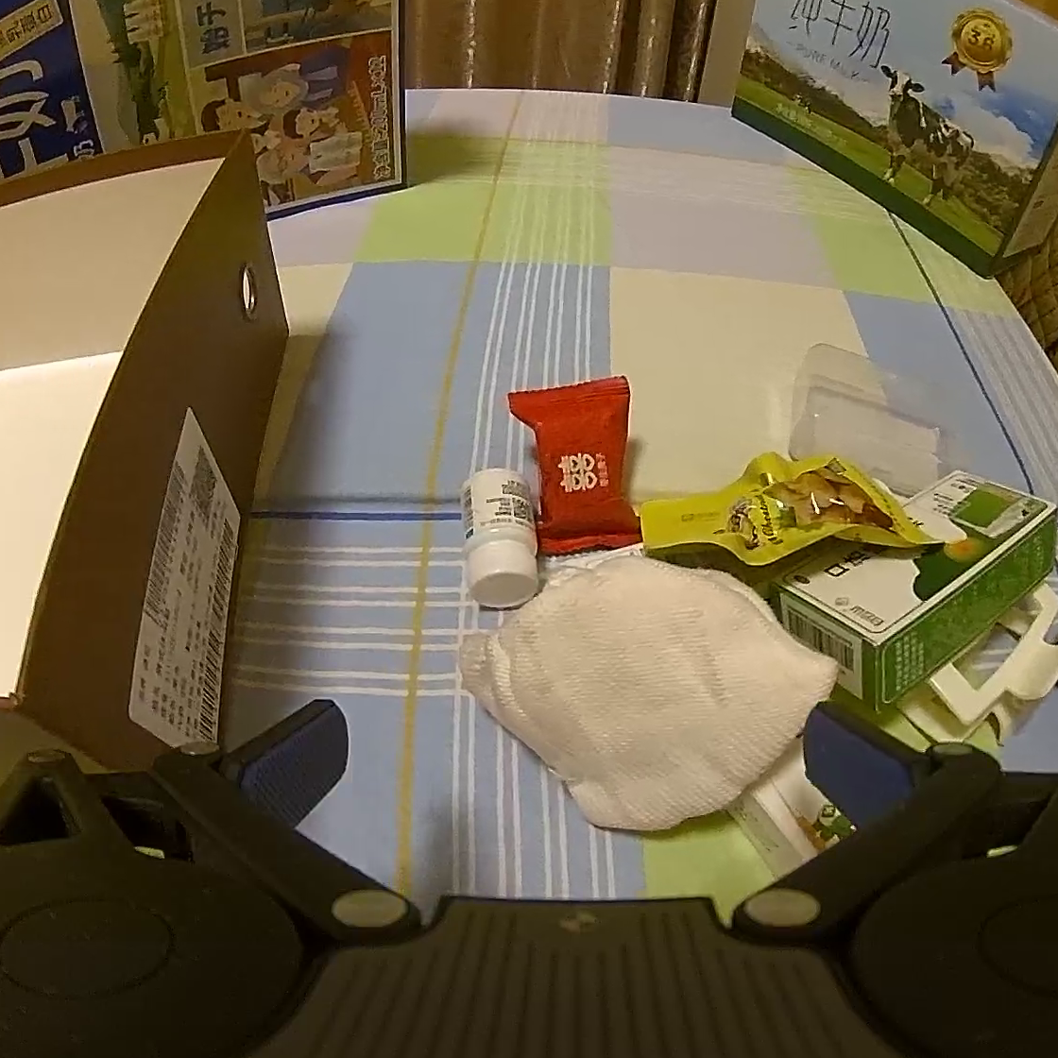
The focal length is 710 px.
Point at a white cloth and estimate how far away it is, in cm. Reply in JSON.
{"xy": [650, 682], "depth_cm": 18.1}
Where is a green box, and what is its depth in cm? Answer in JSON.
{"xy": [924, 598], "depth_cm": 21.0}
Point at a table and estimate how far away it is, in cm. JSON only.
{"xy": [689, 249], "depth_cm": 39.8}
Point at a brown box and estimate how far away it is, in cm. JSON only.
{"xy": [151, 523], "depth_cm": 16.6}
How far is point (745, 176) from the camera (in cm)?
46.7
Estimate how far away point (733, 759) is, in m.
0.18
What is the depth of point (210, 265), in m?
0.21
